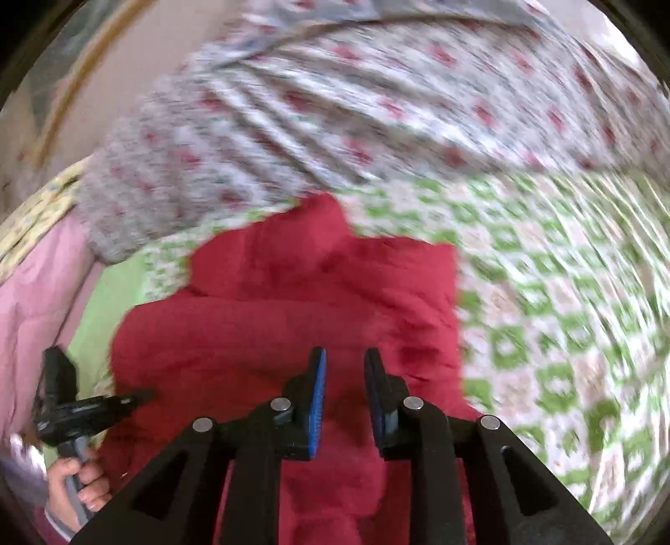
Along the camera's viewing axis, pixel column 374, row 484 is 13.6 centimetres out.
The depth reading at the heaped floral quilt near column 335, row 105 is 30.0 centimetres.
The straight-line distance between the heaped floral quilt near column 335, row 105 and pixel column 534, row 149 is 30.5 centimetres.
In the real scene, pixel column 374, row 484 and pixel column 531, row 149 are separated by 45.2 centimetres, point to point.
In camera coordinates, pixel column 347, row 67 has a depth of 27.4 centimetres.
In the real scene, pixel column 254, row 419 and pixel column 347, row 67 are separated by 41.1 centimetres, point to point.
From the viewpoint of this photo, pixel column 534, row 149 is 26.3 centimetres away.
